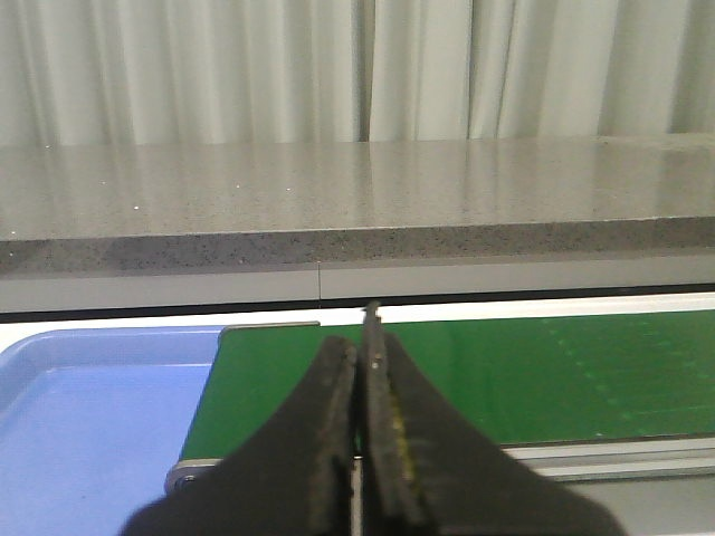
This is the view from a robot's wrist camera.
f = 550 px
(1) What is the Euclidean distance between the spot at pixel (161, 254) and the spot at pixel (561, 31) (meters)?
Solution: approximately 0.921 m
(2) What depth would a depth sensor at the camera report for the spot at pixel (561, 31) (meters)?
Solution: approximately 1.111 m
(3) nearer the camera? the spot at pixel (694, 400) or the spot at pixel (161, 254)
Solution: the spot at pixel (694, 400)
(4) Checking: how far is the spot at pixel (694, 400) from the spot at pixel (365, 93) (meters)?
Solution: approximately 0.929 m
